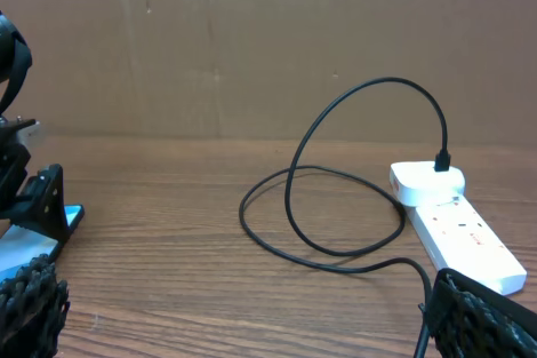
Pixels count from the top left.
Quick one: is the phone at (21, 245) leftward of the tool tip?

yes

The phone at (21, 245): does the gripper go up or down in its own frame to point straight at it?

down

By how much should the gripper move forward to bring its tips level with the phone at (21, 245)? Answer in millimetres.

approximately 240 millimetres

